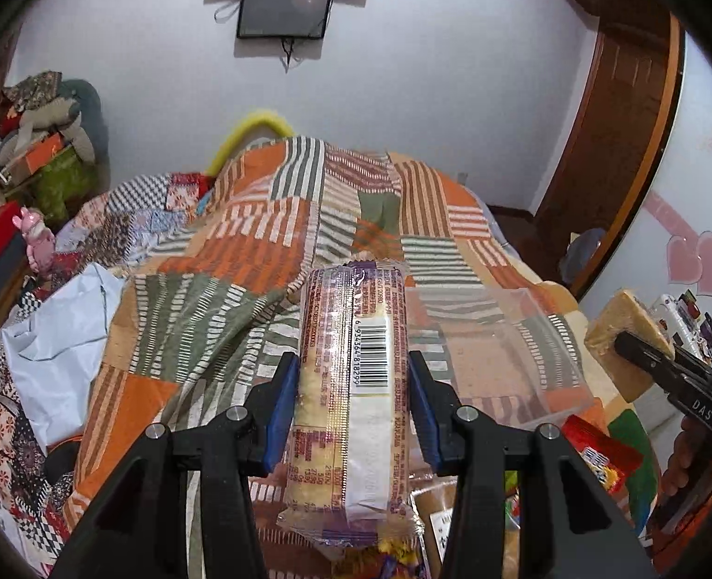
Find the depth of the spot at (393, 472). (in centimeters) 8.4 centimeters
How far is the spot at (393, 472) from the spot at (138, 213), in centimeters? 92.7 centimeters
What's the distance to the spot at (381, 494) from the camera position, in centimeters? 7.8 centimeters
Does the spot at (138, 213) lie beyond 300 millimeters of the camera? yes
